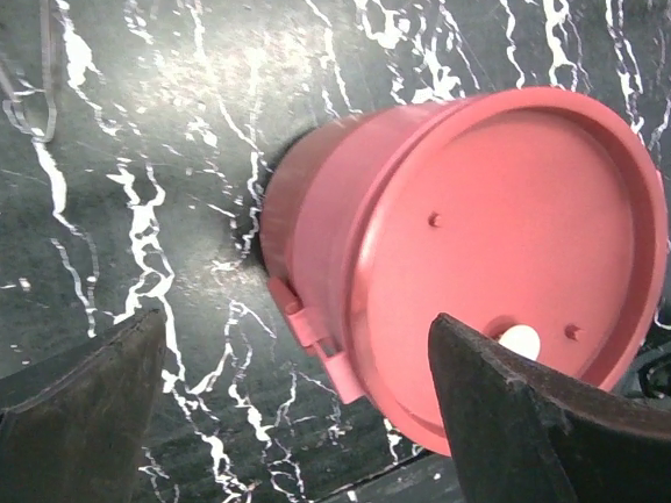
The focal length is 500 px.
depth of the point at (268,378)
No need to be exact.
351 mm
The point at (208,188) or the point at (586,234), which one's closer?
The point at (586,234)
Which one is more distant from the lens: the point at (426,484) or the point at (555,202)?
The point at (426,484)
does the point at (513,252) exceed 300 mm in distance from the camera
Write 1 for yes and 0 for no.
0
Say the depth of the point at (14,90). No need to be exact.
263 mm
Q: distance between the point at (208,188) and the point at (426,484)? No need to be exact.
305 mm
